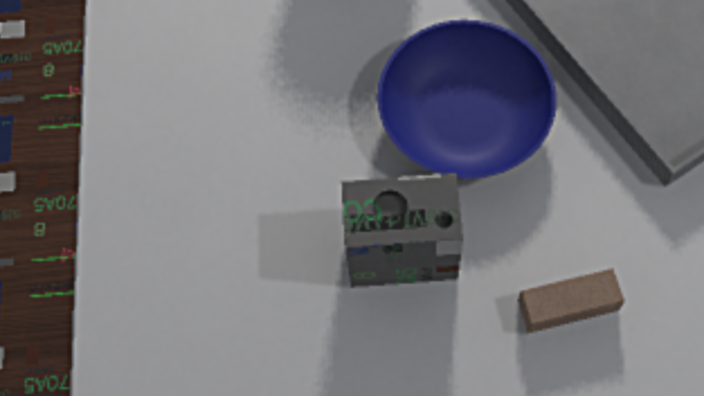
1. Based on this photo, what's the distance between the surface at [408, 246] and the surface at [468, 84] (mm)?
170
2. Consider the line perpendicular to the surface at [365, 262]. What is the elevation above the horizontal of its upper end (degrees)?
0
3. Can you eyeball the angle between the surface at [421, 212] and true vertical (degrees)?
90
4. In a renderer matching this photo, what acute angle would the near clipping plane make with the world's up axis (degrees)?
67
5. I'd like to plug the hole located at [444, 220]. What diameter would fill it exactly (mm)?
11
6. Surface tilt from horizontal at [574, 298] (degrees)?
1
